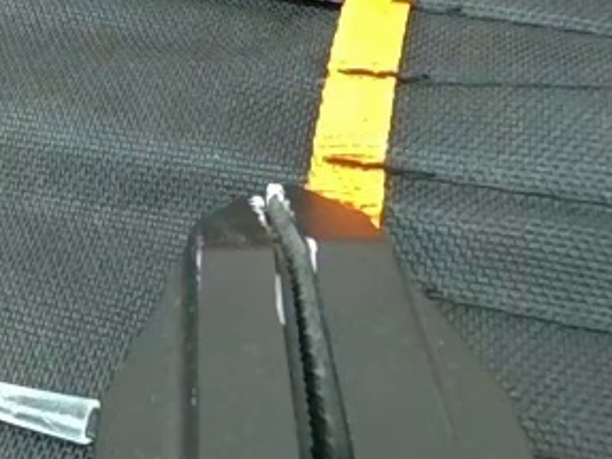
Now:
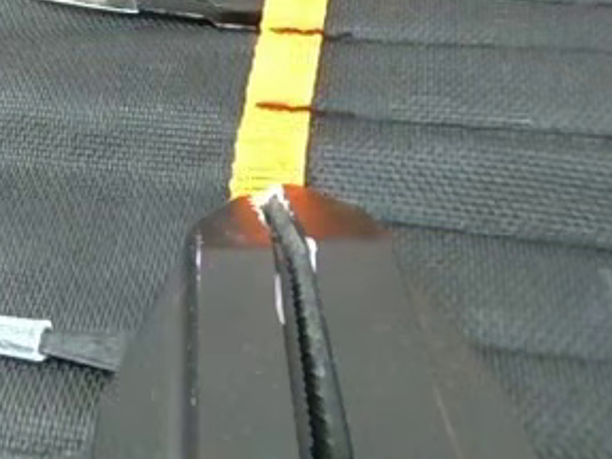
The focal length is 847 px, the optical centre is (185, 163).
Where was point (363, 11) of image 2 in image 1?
[443, 52]
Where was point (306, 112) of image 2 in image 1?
[379, 170]
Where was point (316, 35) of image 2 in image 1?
[390, 77]
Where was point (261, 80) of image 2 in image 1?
[329, 128]
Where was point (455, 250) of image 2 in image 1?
[540, 340]
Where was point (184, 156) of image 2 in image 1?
hidden
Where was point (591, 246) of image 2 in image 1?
out of view
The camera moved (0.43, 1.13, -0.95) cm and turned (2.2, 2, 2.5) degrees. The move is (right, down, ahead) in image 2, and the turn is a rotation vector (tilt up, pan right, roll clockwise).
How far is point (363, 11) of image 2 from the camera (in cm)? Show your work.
In image 1: (443, 52)
Lens distortion: small
With the camera's turn undone = (443, 52) rotated by (-2.2, -2, -2.5) degrees = (406, 76)
Shift in y = 76 - 11 = 65 px
Pixels from centre = 76 - 163 = -87 px
Depth = (focal length * move down - pixels from centre * move ahead) / shift = (847 * 1.13 - (-87) * (-0.95)) / 65 = (957.11 - 82.65) / 65 = 874.46 / 65 = 13.5 cm
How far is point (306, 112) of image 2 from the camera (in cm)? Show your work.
In image 1: (379, 170)
Lens distortion: small
With the camera's turn undone = (379, 170) rotated by (-2.2, -2, -2.5) degrees = (349, 195)
Shift in y = 195 - 112 = 83 px
Pixels from centre = 195 - 163 = 32 px
Depth = (focal length * move down - pixels from centre * move ahead) / shift = (847 * 1.13 - 32 * (-0.95)) / 83 = (957.11 - (-30.4)) / 83 = 987.51 / 83 = 11.9 cm
